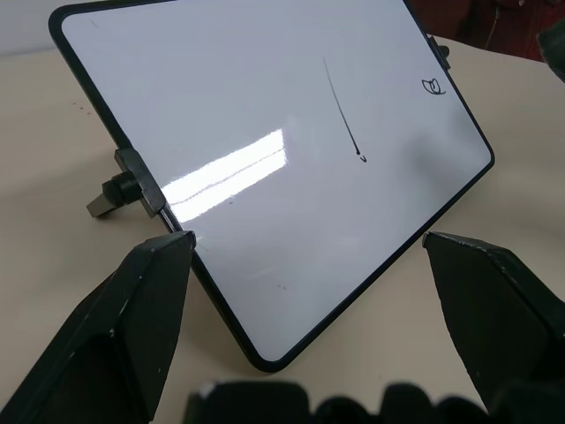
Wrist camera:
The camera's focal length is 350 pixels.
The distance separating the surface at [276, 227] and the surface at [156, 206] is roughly 6.7 centimeters.
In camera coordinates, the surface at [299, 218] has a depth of 20.9 centimeters.
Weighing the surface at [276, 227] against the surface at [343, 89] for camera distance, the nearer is the surface at [276, 227].
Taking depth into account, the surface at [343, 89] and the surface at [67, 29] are 17.0 centimeters apart.
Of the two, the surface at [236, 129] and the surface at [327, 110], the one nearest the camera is the surface at [236, 129].
